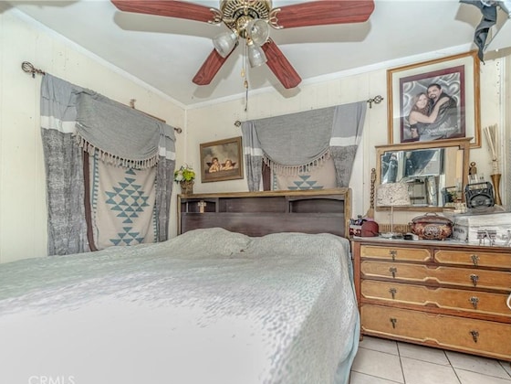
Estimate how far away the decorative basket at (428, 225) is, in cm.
193.6
